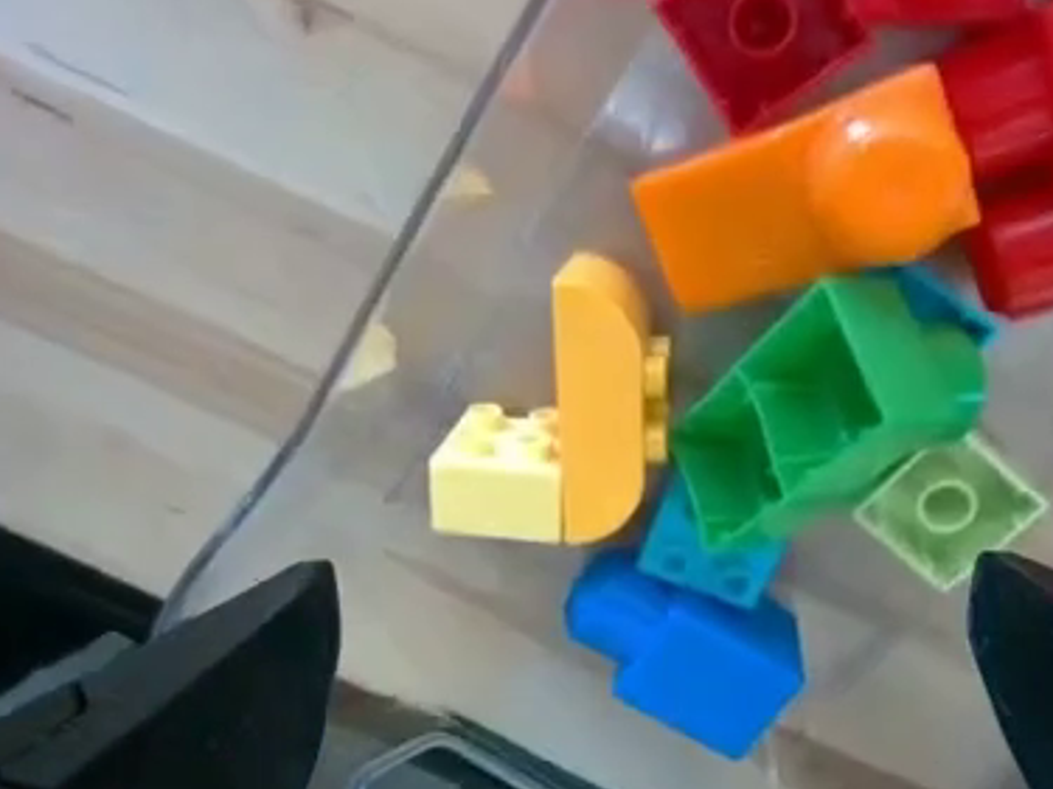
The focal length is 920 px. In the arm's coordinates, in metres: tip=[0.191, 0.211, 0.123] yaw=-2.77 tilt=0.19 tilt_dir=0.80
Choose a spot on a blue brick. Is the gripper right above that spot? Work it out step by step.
Blue brick: at (703, 655)
Where the gripper would land: (727, 308)
Gap right in the image ≈ 0.001 m
Gap up in the image ≈ -0.078 m
Image right, in the arm's axes = (cos(yaw), sin(yaw)) = (cos(-2.77), sin(-2.77)) = (-0.932, -0.363)
Image up, in the arm's axes = (-sin(yaw), cos(yaw)) = (0.363, -0.932)
Move = gap right * image right + gap up * image up = 0.001 * (-0.932, -0.363) + (-0.078) * (0.363, -0.932) = (-0.029, 0.072) m
Goal = tip + move = (0.191, 0.211) + (-0.029, 0.072) = (0.162, 0.283) m
Length of the move = sqrt((-0.029)^2 + 0.072^2) = 0.078 m
Lined up (within 0.02 m)? 0.078 >= 0.02, so no
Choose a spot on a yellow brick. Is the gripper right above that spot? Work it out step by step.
Yellow brick: at (492, 470)
Where the gripper would land: (727, 308)
Gap right in the image ≈ -0.051 m
Gap up in the image ≈ -0.033 m
Image right, in the arm's axes = (cos(yaw), sin(yaw)) = (cos(-2.77), sin(-2.77)) = (-0.932, -0.363)
Image up, in the arm's axes = (-sin(yaw), cos(yaw)) = (0.363, -0.932)
Move = gap right * image right + gap up * image up = -0.051 * (-0.932, -0.363) + (-0.033) * (0.363, -0.932) = (0.036, 0.049) m
Goal = tip + move = (0.191, 0.211) + (0.036, 0.049) = (0.227, 0.260) m
Length of the move = sqrt(0.036^2 + 0.049^2) = 0.061 m
Lined up (within 0.02 m)? 0.061 >= 0.02, so no
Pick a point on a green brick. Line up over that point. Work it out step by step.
Green brick: at (953, 504)
Where the gripper would land: (727, 308)
Gap right in the image ≈ 0.055 m
Gap up in the image ≈ -0.037 m
Image right, in the arm's axes = (cos(yaw), sin(yaw)) = (cos(-2.77), sin(-2.77)) = (-0.932, -0.363)
Image up, in the arm's axes = (-sin(yaw), cos(yaw)) = (0.363, -0.932)
Move = gap right * image right + gap up * image up = 0.055 * (-0.932, -0.363) + (-0.037) * (0.363, -0.932) = (-0.065, 0.015) m
Goal = tip + move = (0.191, 0.211) + (-0.065, 0.015) = (0.126, 0.226) m
Length of the move = sqrt((-0.065)^2 + 0.015^2) = 0.067 m
Already lined up (within 0.02 m)? 0.067 >= 0.02, so no
